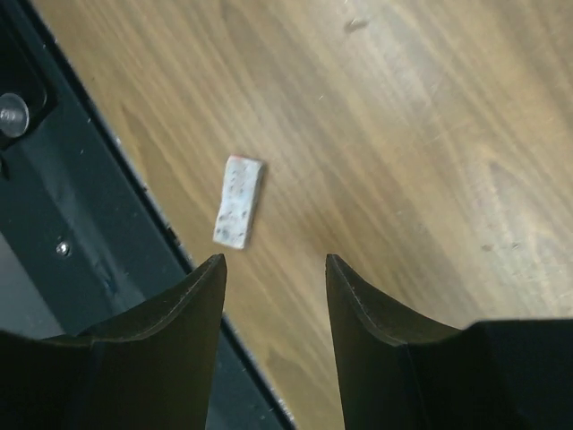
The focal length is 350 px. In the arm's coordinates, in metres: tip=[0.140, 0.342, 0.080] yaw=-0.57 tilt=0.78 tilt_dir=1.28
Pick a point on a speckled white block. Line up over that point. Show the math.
Speckled white block: pixel (243, 172)
Where the gripper would land: (307, 235)
Offset right in the picture ≈ -0.036 m
Offset up in the picture ≈ 0.038 m
Picture right, in the arm's axes = (cos(yaw), sin(yaw)) = (cos(-0.57), sin(-0.57)) = (0.842, -0.540)
Picture up, in the arm's axes = (-sin(yaw), cos(yaw)) = (0.540, 0.842)
Move = offset right × picture right + offset up × picture up = -0.036 × (0.842, -0.540) + 0.038 × (0.540, 0.842) = (-0.010, 0.051) m
New position = tip + move = (0.140, 0.342) + (-0.010, 0.051) = (0.130, 0.393) m
Length of the move = √((-0.010)² + 0.051²) = 0.052 m
Lined up already (within 0.02 m)? 0.052 ≥ 0.02, so no
